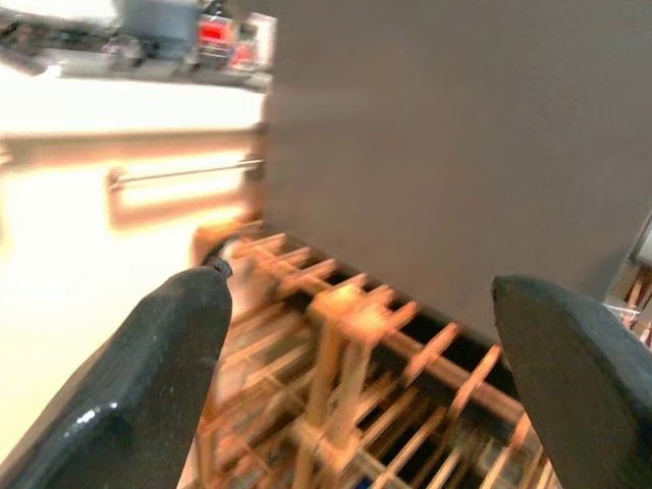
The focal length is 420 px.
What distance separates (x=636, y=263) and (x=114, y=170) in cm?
46.8

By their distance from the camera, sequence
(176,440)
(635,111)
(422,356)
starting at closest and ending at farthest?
(176,440) < (635,111) < (422,356)

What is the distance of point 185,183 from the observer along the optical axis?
18.73 inches

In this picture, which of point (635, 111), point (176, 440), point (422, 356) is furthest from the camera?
point (422, 356)

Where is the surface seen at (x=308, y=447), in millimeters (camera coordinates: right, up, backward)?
(-28, -279, -561)

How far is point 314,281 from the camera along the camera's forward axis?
0.511m

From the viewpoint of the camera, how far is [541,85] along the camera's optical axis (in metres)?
0.321

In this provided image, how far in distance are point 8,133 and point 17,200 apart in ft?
0.188

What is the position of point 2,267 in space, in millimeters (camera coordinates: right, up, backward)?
(-296, -21, -372)

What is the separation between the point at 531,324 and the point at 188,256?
48.6 cm

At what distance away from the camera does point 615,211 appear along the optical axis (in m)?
0.308

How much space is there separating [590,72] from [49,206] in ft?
1.523

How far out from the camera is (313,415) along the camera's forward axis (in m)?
0.533

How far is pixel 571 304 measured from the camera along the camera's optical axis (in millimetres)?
75

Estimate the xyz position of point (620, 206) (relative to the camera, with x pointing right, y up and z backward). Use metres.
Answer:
(0.219, 0.028, -0.305)

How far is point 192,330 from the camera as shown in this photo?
0.076 m

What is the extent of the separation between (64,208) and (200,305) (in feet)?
1.257

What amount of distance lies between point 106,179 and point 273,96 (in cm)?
23.8

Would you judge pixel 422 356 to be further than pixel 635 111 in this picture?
Yes

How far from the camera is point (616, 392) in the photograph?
6.0cm

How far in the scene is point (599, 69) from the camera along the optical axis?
0.965ft

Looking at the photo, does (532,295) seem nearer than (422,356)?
Yes

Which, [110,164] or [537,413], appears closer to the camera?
[537,413]
